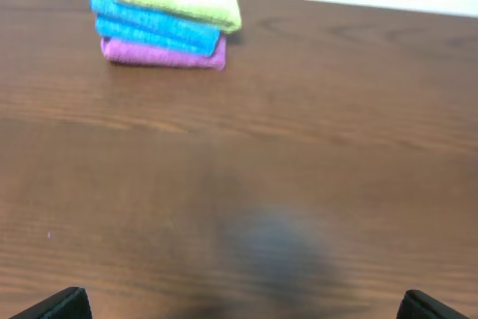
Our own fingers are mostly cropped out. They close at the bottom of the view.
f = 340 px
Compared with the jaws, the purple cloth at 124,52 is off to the left.
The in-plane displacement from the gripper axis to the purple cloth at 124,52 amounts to 140 millimetres left and 40 millimetres up.
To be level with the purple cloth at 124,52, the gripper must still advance 361 millimetres.
